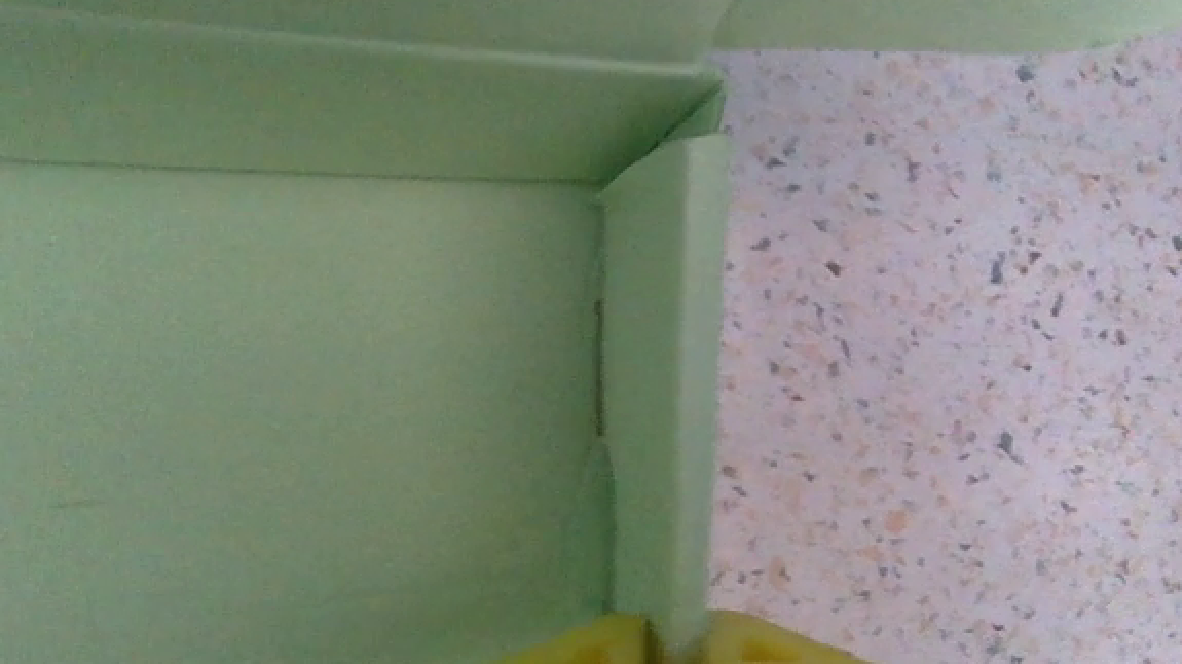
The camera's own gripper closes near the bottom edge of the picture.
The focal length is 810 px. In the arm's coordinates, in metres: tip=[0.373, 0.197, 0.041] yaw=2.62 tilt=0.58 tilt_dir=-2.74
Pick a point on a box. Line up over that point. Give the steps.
Box: pixel (362, 151)
Where the gripper would land: (619, 605)
Gap right in the image ≈ -0.033 m
Gap up in the image ≈ 0.059 m
Image right, in the arm's axes = (cos(yaw), sin(yaw)) = (cos(2.62), sin(2.62)) = (-0.867, 0.498)
Image up, in the arm's axes = (-sin(yaw), cos(yaw)) = (-0.498, -0.867)
Move = gap right · image right + gap up · image up = -0.033 · (-0.867, 0.498) + 0.059 · (-0.498, -0.867) = (-0.001, -0.068) m
New position = tip + move = (0.373, 0.197) + (-0.001, -0.068) = (0.372, 0.129) m
Distance to move = √((-0.001)² + (-0.068)²) = 0.068 m
Lined up already (within 0.02 m)? 0.068 ≥ 0.02, so no
